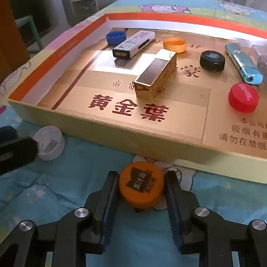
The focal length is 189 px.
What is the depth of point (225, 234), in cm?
6.2
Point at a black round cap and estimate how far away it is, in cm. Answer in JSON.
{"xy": [213, 60], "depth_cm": 18.8}
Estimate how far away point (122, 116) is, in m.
0.166
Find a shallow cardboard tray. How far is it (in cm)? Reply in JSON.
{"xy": [223, 163], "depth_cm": 10.9}
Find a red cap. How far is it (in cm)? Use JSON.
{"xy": [243, 97], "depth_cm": 15.1}
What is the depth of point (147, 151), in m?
0.130
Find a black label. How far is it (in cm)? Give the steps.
Location: (141, 185)
Edge pixels: (136, 190), (142, 170)
Size in pixels = sqrt((142 - 136)^2 + (190 - 170)^2) = 21 px
True size: about 1.3 cm
Depth = focal length * true size / size in pixels = 189 * 1.3 / 21 = 11.7 cm
